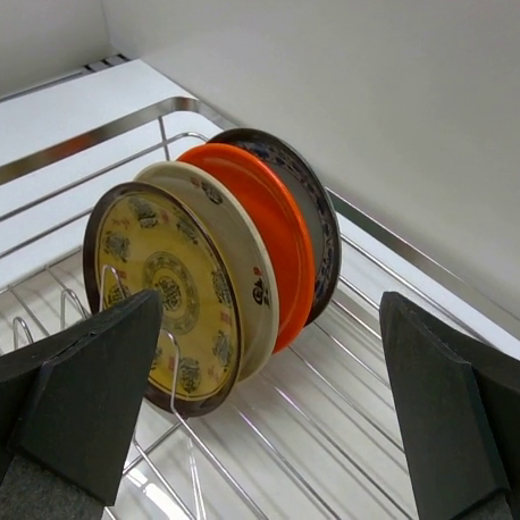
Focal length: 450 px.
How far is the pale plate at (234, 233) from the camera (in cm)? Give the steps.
True size ≈ 12.4 cm
Edges: (174, 162), (272, 349)
Size in pixels = sqrt((272 - 174)^2 + (349 - 162)^2) = 211 px
Distance = focal length * true size / size in pixels = 450 * 12.4 / 211 = 26.4 cm
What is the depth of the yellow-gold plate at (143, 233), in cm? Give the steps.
True size ≈ 14.7 cm
Edges: (102, 197), (226, 394)
Size in pixels = sqrt((226 - 102)^2 + (394 - 197)^2) = 233 px
Distance = focal length * true size / size in pixels = 450 * 14.7 / 233 = 28.4 cm
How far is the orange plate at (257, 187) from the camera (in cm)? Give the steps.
True size ≈ 12.3 cm
Edges: (219, 144), (306, 320)
Size in pixels = sqrt((306 - 219)^2 + (320 - 144)^2) = 196 px
Distance = focal length * true size / size in pixels = 450 * 12.3 / 196 = 28.2 cm
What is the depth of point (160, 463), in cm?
28.8
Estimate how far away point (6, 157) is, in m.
0.50
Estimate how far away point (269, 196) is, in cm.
26.9
